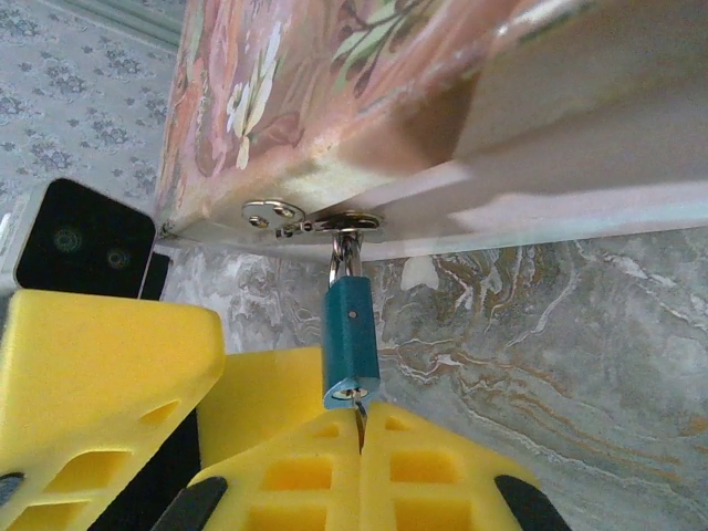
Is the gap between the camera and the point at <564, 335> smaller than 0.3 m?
yep

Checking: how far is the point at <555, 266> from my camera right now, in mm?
122 mm

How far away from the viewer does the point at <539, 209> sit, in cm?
9.1 cm

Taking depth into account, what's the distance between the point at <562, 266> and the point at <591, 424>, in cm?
4.2 cm

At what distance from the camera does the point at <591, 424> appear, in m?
0.108 m

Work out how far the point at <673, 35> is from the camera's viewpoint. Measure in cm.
3.9 cm

